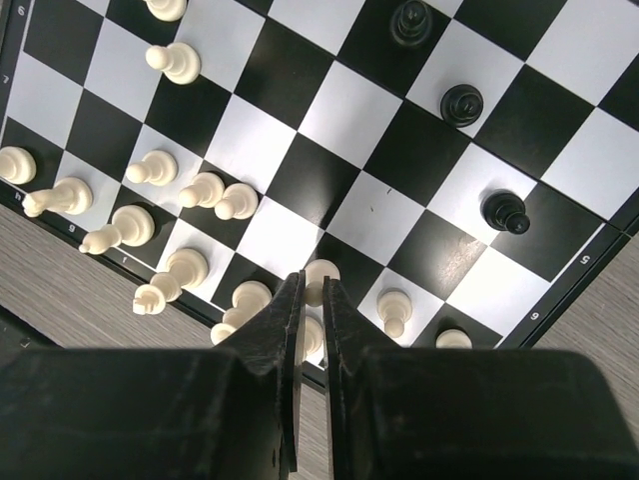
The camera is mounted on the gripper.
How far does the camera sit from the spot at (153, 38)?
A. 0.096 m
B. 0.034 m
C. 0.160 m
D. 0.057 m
C.
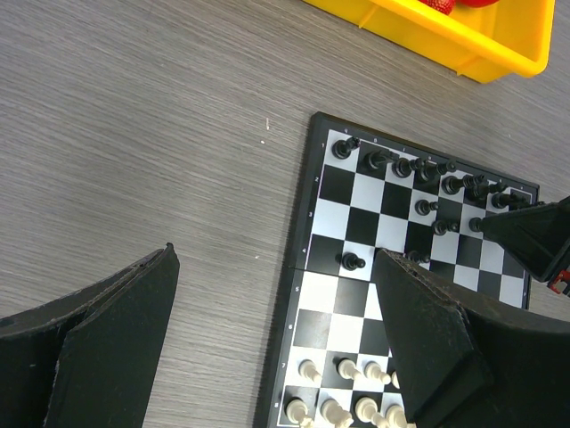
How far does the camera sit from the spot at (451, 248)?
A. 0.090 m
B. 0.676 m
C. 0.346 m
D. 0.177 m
C.
